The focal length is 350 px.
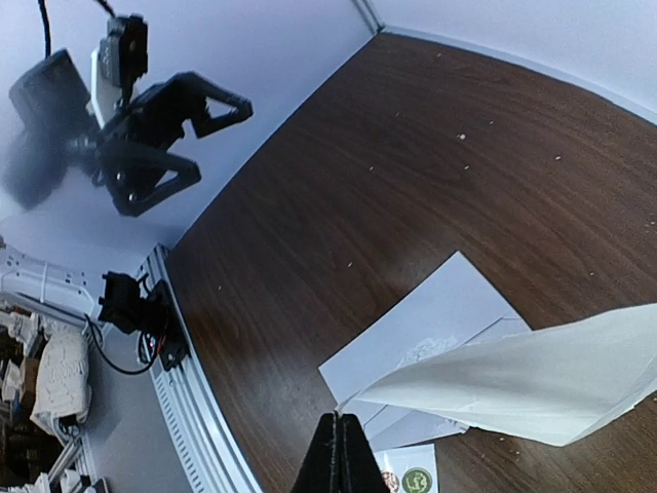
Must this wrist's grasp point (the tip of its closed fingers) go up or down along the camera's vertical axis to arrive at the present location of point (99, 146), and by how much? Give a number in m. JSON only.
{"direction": "up", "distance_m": 0.125}

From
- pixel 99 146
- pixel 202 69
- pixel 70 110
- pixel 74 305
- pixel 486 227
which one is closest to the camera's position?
pixel 99 146

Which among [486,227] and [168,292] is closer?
[486,227]

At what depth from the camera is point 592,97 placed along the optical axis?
1.191 feet

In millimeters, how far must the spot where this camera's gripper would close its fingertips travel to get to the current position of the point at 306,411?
339

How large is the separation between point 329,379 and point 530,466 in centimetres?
25.0

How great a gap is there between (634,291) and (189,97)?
18.77 inches

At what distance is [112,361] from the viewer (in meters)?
0.659

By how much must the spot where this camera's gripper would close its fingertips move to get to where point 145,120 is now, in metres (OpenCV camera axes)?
(-0.158, -0.157, 0.157)

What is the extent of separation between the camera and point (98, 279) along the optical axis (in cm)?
46.8

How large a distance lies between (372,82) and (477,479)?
2.063 feet

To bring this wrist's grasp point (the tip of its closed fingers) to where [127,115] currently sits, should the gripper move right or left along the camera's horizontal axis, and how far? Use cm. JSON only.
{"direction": "left", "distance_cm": 17.1}

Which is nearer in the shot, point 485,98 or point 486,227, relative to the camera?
point 486,227

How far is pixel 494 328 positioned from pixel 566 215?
154 millimetres

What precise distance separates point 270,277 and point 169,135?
27.9cm

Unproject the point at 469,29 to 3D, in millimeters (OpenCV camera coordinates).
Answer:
(243, -382, 506)

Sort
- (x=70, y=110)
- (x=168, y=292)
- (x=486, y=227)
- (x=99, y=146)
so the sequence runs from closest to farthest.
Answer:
(x=99, y=146), (x=70, y=110), (x=486, y=227), (x=168, y=292)

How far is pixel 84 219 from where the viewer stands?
23.94 inches

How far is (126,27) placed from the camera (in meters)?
0.182

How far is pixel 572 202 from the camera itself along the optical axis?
0.334m

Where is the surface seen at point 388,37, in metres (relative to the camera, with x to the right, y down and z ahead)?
(0.117, -0.439, 0.645)

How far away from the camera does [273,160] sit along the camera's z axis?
64.0 centimetres

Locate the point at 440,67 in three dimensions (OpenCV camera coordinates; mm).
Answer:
(185, -305, 529)

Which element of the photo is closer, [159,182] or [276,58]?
[159,182]

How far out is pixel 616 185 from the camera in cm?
30.9

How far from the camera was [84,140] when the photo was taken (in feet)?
0.840

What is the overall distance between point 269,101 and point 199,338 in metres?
0.487
